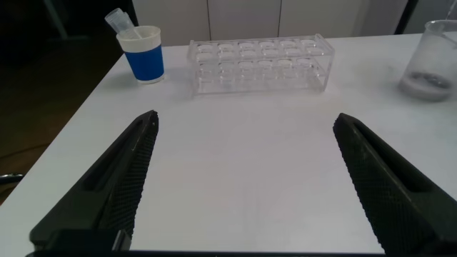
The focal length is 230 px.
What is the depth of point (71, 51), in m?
2.635
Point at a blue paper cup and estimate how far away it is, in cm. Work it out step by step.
Location: (141, 49)
Opposite edges: (135, 27), (157, 81)
Apparent span = sqrt((157 - 135)^2 + (81 - 27)^2) = 58 px
Actual span ≈ 10.7 cm
Distance = focal length * actual span / apparent span = 230 * 10.7 / 58 = 42.4 cm
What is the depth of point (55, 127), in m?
1.612
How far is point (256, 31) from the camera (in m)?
1.332
